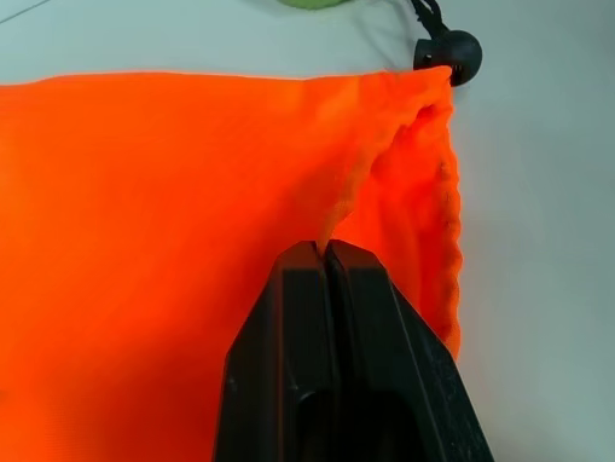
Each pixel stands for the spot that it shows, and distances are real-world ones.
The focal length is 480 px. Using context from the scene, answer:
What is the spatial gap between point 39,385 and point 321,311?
7.9 cm

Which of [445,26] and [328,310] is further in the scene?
[445,26]

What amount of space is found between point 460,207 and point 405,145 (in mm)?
23

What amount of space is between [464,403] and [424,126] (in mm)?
95

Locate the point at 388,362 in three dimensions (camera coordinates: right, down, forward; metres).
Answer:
(0.010, 0.017, 0.063)

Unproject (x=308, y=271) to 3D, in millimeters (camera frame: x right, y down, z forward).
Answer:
(0, 6, 77)

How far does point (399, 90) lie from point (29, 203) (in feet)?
0.38

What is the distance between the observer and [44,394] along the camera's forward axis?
0.11m

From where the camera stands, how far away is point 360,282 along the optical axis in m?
0.07

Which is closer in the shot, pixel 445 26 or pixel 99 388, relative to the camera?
pixel 99 388

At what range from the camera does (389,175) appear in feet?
0.44

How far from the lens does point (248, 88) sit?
0.511 ft

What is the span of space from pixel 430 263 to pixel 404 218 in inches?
0.56

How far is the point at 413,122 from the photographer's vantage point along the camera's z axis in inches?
5.54

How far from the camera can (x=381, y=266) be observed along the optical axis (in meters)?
0.08

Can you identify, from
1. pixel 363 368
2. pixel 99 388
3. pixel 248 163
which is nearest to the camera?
pixel 363 368

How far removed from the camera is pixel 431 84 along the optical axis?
0.15 m

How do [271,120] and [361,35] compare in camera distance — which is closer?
[271,120]

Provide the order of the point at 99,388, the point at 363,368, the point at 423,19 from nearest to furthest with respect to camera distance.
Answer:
1. the point at 363,368
2. the point at 99,388
3. the point at 423,19

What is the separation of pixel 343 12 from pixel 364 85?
6.0 cm

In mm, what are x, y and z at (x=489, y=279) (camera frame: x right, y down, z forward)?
(46, 12, 125)

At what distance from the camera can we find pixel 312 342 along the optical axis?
0.07 m

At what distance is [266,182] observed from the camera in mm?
135
